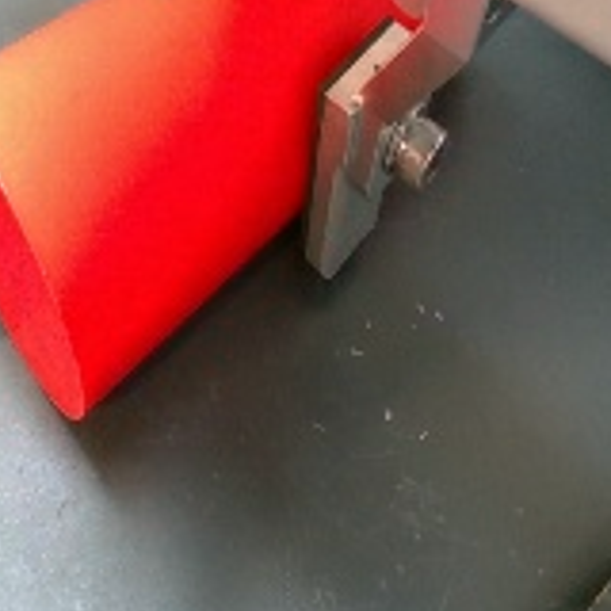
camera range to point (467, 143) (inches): 6.8
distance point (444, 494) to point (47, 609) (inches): 3.0
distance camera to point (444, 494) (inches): 4.9
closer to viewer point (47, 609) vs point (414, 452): point (47, 609)
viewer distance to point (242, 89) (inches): 4.6
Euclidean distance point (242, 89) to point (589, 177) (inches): 4.3
